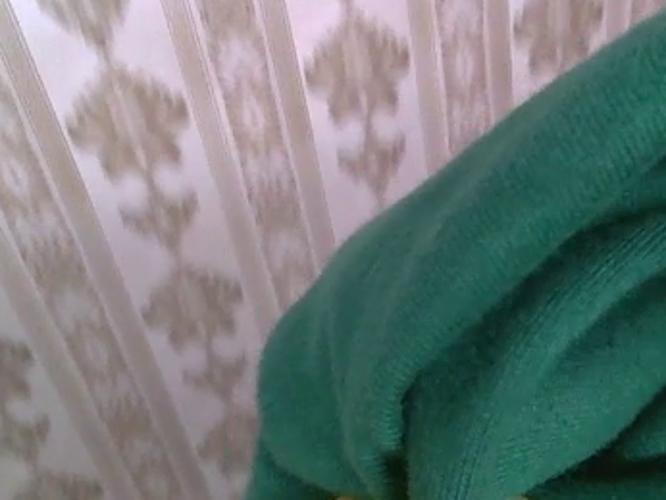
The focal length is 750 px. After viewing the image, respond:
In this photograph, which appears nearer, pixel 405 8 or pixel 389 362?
pixel 389 362

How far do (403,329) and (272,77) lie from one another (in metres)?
0.40

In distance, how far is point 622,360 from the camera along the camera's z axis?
0.10 meters

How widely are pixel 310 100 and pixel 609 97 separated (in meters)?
0.41

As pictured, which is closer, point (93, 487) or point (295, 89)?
point (295, 89)

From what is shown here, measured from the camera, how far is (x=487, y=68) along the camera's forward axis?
1.621 ft

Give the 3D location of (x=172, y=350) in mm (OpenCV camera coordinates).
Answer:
(-111, 71, 541)

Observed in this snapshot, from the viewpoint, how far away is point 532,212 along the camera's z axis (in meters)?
0.08

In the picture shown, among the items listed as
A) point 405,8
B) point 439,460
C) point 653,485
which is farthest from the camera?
point 405,8

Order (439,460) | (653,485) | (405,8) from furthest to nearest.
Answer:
(405,8) > (653,485) > (439,460)

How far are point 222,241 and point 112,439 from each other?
0.583 ft

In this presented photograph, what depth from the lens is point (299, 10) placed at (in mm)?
447

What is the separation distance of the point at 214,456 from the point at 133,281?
171 millimetres

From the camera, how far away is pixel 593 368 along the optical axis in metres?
0.09

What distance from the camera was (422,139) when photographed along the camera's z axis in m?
0.51

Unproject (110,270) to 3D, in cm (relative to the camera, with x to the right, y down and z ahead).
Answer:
(-14.1, 1.3, 50.0)

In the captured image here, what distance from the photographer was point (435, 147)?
0.51 metres

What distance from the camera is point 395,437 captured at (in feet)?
0.27

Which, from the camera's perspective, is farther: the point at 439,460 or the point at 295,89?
the point at 295,89

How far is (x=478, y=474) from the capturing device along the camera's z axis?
0.08 m

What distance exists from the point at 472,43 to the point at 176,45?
185mm

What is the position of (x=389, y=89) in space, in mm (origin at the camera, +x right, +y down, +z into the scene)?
(38, -104, 485)

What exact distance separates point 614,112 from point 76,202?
0.43 m
